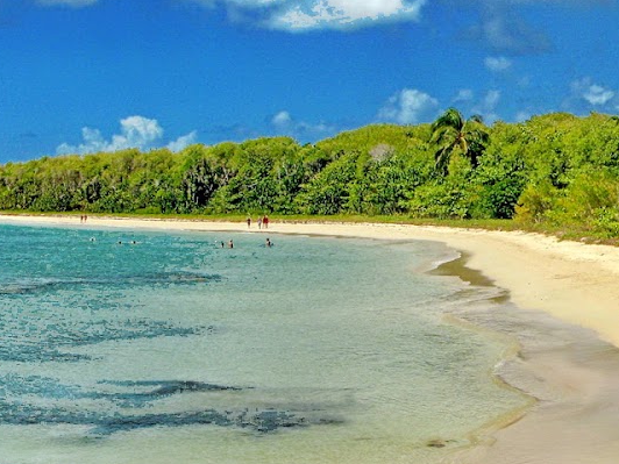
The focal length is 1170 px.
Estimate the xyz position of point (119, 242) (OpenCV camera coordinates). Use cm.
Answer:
(-1264, 77, 7814)

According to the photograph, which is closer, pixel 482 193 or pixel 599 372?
pixel 599 372

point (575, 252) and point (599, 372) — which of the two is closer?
point (599, 372)

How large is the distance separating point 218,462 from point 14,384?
24.1ft

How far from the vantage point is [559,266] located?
41.5 metres

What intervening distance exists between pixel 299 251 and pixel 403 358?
132 ft

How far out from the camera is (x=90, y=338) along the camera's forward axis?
26839mm

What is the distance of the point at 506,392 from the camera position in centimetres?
1823

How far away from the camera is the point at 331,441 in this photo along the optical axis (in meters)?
15.1

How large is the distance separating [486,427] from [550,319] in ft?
39.6

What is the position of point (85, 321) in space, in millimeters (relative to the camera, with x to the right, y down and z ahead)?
(-5853, 2362, 30573)

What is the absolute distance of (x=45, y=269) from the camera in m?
52.5

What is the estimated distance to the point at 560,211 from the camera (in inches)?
2396

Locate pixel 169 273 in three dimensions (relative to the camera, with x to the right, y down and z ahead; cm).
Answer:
(-575, 176, 4811)

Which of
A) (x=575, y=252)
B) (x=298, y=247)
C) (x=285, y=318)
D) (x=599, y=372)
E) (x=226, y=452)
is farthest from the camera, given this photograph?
(x=298, y=247)

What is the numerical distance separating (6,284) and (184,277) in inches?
266

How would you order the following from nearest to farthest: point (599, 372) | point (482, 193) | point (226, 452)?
point (226, 452), point (599, 372), point (482, 193)

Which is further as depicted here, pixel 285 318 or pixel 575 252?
pixel 575 252

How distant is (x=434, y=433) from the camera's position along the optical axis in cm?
1549

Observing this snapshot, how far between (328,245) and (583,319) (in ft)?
134

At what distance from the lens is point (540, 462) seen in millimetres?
13615

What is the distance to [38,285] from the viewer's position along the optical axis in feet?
142

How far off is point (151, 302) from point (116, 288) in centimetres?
601
